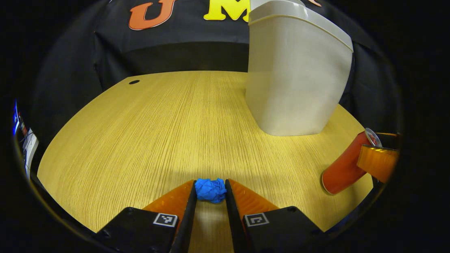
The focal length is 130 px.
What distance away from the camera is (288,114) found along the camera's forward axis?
201 mm

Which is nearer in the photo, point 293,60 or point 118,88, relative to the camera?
point 293,60

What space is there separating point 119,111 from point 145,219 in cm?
31.7

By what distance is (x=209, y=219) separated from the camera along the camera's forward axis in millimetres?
108

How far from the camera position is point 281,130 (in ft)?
0.73

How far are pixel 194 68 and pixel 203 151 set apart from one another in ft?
1.72

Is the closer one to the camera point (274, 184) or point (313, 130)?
point (274, 184)

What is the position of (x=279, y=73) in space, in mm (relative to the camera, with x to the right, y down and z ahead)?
(83, -88, 165)

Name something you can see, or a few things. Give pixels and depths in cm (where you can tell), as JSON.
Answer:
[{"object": "can", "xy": [343, 167]}, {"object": "wooden desktop", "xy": [157, 122], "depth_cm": 22.5}, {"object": "blue crumpled paper", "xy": [210, 189], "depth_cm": 12.0}, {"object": "white bin", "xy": [295, 69], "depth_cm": 14.8}]

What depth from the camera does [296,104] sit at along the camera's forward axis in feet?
0.62

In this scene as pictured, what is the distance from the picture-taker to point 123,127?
0.20 m

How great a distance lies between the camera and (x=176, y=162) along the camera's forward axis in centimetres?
16.4

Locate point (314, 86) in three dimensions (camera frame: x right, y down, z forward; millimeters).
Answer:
(145, -73, 163)

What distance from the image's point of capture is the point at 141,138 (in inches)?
7.41

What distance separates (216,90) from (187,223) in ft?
1.18

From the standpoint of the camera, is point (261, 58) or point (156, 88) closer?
point (261, 58)

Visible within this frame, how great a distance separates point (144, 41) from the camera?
0.42 metres
